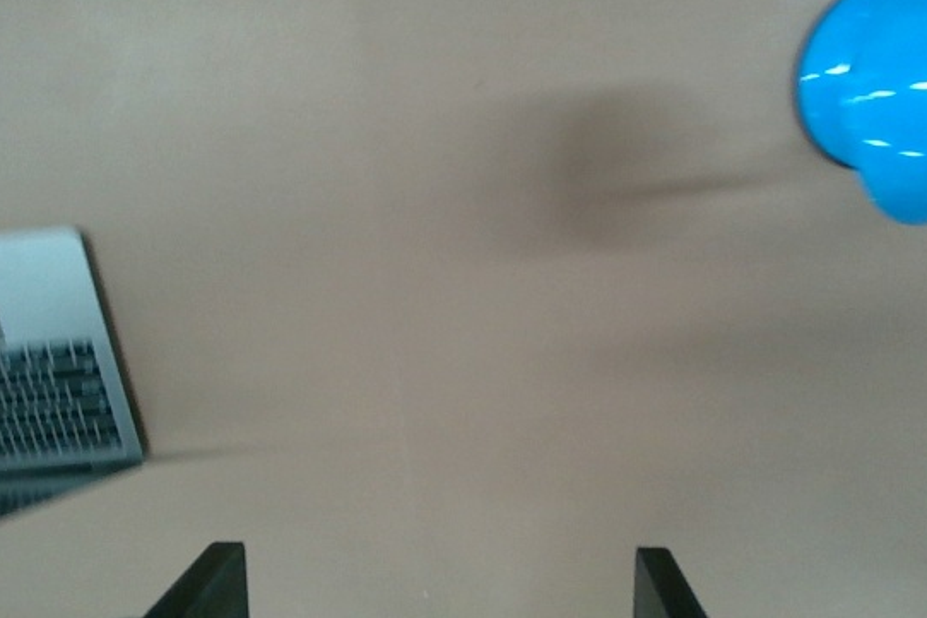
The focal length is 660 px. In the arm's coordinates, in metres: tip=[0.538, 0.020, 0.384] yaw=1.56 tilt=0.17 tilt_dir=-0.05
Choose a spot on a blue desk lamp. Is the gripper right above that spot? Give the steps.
Blue desk lamp: pixel (917, 64)
Spot straight below the gripper: (474, 258)
Error right in the picture ≈ 0.189 m
Error up in the picture ≈ 0.127 m
Picture right, in the arm's axes = (cos(yaw), sin(yaw)) = (cos(1.56), sin(1.56)) = (0.011, 1.000)
Picture up, in the arm's axes = (-sin(yaw), cos(yaw)) = (-1.000, 0.011)
Move = error right × picture right + error up × picture up = 0.189 × (0.011, 1.000) + 0.127 × (-1.000, 0.011) = (-0.125, 0.190) m
New position = tip + move = (0.538, 0.020) + (-0.125, 0.190) = (0.413, 0.210) m
Distance to move = √((-0.125)² + 0.190²) = 0.227 m
Lined up (within 0.02 m)? 0.227 ≥ 0.02, so no
